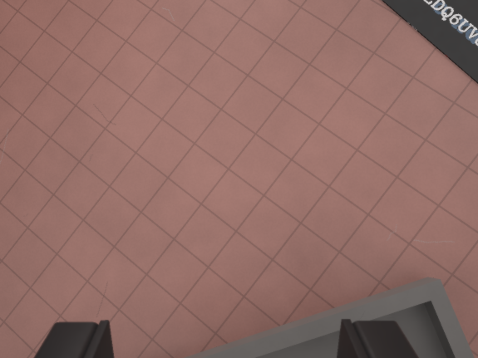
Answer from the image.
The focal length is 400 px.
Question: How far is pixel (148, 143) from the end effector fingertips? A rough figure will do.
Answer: 12 cm, roughly.

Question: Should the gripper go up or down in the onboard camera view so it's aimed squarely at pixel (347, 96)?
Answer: Move the hand up.

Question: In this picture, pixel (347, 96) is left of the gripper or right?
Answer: Right, as far as I can tell.

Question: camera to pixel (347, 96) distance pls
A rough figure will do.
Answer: I'd say 19 cm.

